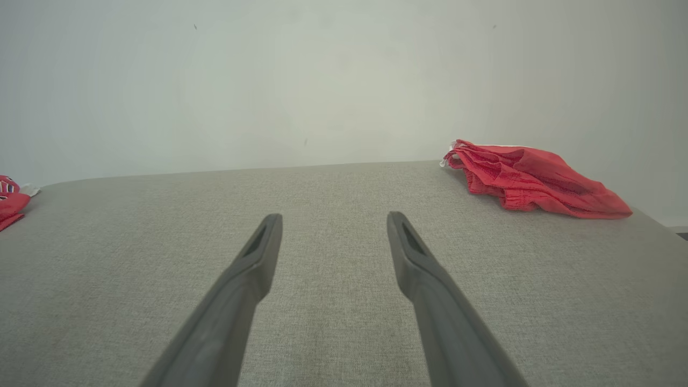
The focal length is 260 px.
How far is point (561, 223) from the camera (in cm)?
27.6
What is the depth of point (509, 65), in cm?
51.1
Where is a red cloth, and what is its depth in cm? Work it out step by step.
Pixel: (524, 175)
Edge pixels: (535, 208), (542, 150)
Size in pixels = sqrt((542 - 535)**2 + (208 - 150)**2) = 58 px
Physical size ~ 6.2 cm
Distance from the camera = focal length * physical size / size in pixels = 260 * 6.2 / 58 = 27.8 cm
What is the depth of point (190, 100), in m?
0.57
